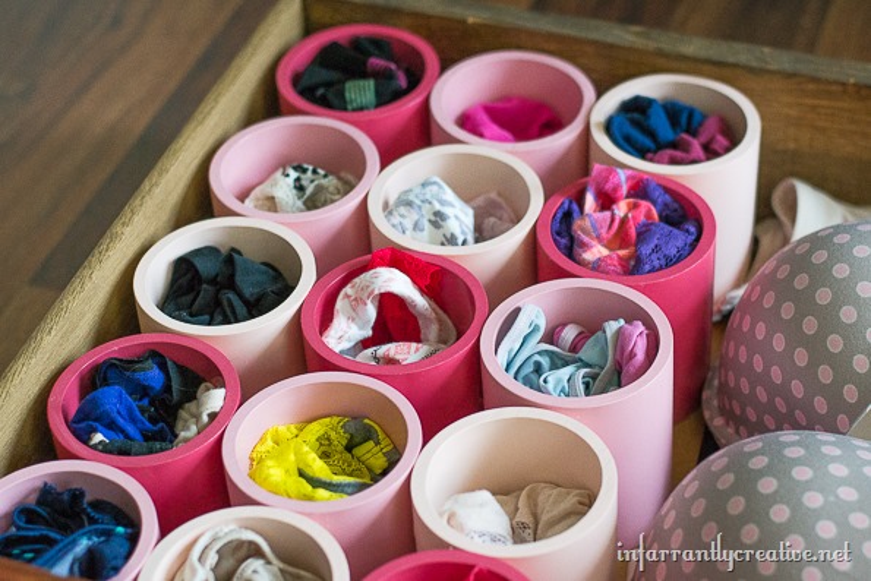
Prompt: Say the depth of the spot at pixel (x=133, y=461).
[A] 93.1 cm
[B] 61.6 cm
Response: [A] 93.1 cm

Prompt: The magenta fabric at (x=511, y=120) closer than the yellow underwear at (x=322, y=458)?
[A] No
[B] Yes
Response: [A] No

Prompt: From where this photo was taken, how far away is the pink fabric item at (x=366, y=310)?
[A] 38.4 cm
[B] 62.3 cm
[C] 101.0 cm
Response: [C] 101.0 cm

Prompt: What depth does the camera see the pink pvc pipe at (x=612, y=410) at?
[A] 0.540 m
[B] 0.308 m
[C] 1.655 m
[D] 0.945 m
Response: [D] 0.945 m

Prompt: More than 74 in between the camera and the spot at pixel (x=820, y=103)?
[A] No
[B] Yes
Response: [A] No

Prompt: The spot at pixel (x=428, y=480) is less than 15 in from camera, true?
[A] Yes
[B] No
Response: [B] No

